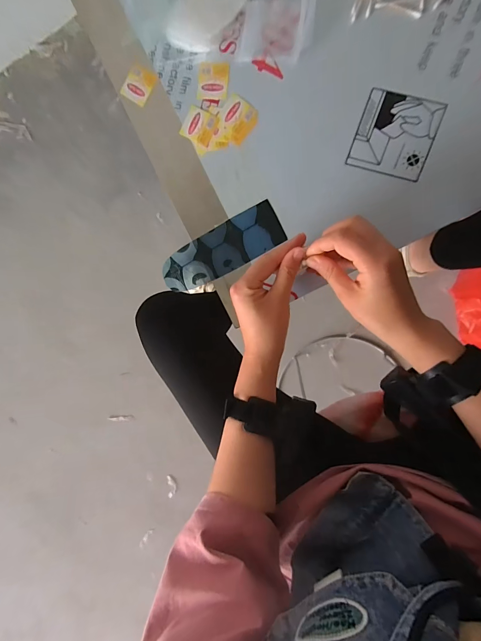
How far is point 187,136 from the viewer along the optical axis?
16.19 inches

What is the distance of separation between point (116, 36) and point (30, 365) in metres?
0.937

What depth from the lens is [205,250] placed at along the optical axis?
42.5cm

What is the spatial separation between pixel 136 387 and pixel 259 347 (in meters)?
0.765

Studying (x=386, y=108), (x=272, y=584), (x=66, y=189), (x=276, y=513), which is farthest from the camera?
(x=66, y=189)

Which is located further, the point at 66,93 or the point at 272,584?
the point at 66,93

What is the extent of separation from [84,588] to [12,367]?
0.747 m

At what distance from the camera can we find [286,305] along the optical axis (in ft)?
1.078

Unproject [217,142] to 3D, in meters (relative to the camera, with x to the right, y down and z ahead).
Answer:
(-0.031, -0.233, 0.407)

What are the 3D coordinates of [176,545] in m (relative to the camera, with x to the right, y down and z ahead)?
(-0.062, 0.218, 0.301)

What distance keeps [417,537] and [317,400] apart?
58.9 cm

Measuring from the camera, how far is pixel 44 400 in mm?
1002

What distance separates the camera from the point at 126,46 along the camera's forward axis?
413 millimetres

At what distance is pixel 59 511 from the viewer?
1.005m

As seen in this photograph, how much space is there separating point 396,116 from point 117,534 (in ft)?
4.096

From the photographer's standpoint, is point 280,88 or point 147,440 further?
point 147,440

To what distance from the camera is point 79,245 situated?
952 millimetres

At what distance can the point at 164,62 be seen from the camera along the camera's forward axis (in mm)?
406

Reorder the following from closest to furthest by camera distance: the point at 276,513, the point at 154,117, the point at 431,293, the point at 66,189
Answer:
the point at 276,513 < the point at 154,117 < the point at 431,293 < the point at 66,189

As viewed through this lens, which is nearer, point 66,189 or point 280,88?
point 280,88

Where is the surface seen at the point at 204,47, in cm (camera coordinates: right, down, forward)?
(-4.6, -34.9, 39.6)

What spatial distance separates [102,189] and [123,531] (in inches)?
41.98

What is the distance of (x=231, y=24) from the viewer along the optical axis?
0.387 meters
